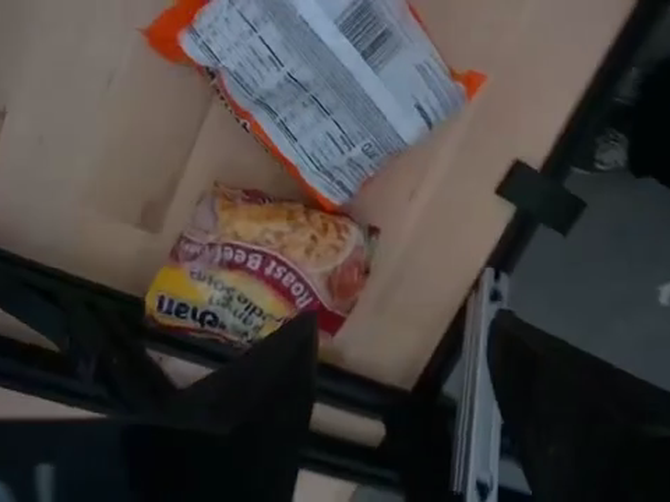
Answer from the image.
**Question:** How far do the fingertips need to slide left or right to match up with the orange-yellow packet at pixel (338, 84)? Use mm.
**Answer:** left by 24 millimetres

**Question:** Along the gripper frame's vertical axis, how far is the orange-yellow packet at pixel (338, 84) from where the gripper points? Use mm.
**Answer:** up by 59 millimetres

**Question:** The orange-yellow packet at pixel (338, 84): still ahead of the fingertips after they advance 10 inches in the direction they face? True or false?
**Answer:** false

